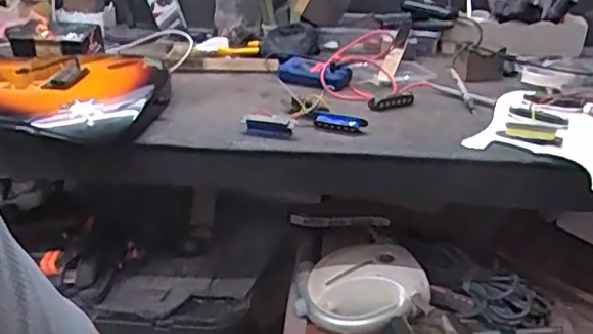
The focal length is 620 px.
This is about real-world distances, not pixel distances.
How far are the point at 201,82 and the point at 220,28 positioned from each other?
9.62 inches

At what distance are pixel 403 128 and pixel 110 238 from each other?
66.1 centimetres

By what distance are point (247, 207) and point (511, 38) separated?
68.3cm

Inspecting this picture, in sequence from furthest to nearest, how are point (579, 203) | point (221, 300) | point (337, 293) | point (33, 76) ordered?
1. point (221, 300)
2. point (337, 293)
3. point (33, 76)
4. point (579, 203)

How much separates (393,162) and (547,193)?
19.7 cm

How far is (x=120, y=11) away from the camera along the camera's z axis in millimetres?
1227

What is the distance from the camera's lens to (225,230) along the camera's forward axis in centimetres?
149.5

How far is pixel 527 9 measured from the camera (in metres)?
1.167

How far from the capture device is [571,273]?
1.086 meters

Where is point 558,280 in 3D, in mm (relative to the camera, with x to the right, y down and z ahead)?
(457, 197, 1079)

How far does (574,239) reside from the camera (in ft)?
3.799

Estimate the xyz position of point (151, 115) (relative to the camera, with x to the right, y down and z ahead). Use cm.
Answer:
(-20.1, -7.2, 86.0)

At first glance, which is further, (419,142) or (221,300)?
(221,300)

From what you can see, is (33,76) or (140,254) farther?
(140,254)

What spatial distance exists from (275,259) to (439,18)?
0.652 metres

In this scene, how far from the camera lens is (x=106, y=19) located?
49.71 inches

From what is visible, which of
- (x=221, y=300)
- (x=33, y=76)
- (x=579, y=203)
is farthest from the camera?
(x=221, y=300)

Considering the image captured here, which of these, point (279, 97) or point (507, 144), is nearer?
point (507, 144)

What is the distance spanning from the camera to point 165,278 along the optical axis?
1159 millimetres

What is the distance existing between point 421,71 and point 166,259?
594 mm

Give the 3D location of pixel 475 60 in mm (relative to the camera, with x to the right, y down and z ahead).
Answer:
(311, -183, 1072)

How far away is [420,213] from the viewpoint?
3.966ft

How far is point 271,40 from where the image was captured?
1.158 meters
